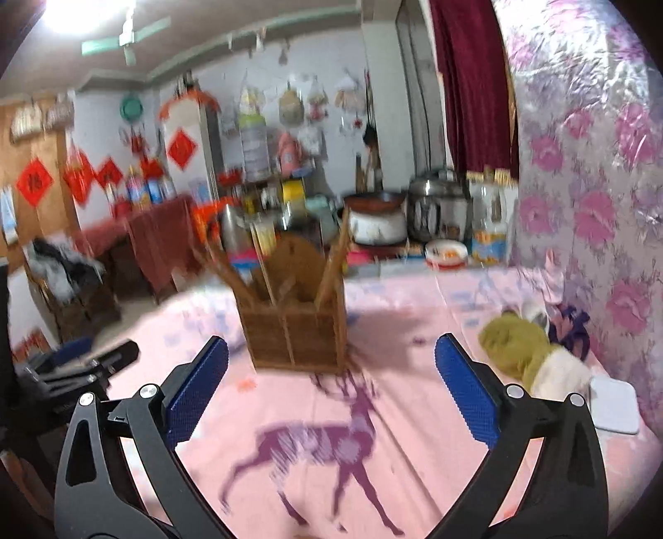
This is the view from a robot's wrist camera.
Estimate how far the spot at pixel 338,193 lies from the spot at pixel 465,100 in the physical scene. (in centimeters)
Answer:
175 centimetres
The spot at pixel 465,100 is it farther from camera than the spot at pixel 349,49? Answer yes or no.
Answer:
no
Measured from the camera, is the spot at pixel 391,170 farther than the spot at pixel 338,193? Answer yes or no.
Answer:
no
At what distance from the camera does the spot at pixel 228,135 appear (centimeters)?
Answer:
224 centimetres
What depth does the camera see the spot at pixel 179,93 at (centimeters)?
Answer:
178 centimetres
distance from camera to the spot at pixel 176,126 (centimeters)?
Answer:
192 centimetres
